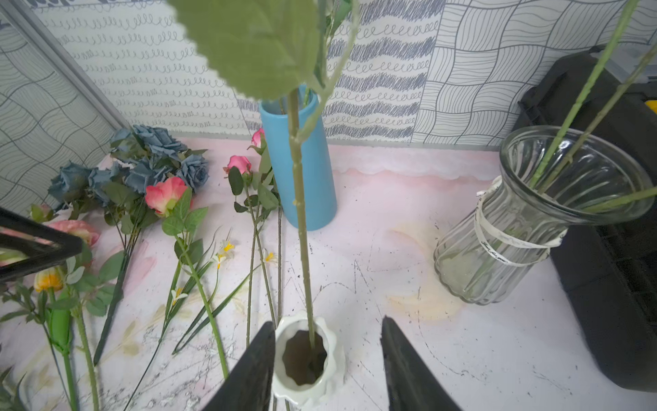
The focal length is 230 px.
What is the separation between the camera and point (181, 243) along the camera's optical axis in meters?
0.397

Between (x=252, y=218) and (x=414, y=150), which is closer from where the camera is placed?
(x=252, y=218)

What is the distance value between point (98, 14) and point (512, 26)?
751 millimetres

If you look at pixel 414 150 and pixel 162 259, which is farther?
pixel 414 150

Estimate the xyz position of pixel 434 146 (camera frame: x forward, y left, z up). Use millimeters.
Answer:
(532, -252, 118)

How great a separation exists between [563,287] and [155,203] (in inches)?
26.40

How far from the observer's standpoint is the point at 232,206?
467mm

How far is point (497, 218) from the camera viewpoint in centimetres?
23.2

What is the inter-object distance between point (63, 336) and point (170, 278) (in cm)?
14.9

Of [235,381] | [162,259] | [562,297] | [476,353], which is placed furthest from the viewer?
[162,259]

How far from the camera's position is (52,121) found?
53.1 cm

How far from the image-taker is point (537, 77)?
40.7 cm

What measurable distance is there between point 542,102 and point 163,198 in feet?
2.205

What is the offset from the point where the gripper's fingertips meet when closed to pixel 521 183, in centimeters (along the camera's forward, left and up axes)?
(8.4, -15.3, 6.3)

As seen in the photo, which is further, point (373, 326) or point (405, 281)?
point (405, 281)

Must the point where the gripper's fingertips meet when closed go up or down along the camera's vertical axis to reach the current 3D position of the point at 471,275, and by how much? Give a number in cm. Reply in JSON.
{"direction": "down", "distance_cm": 3.6}

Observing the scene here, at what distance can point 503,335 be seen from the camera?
30.4cm

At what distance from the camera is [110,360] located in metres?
0.327

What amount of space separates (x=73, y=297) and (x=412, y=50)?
667mm

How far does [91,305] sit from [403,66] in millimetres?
647

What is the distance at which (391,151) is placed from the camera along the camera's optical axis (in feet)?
1.688

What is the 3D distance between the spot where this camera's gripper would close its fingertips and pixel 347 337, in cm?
25.8

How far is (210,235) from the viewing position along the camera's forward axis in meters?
0.431

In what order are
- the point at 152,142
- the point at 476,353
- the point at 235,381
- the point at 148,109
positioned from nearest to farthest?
1. the point at 235,381
2. the point at 476,353
3. the point at 152,142
4. the point at 148,109

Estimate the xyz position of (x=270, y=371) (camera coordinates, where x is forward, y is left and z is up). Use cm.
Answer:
(8.7, 2.1, -6.0)

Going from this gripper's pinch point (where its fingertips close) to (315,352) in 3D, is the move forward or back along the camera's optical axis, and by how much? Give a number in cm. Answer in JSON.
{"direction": "forward", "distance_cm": 8.0}

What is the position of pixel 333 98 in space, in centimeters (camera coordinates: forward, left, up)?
(50.0, -1.9, 20.8)
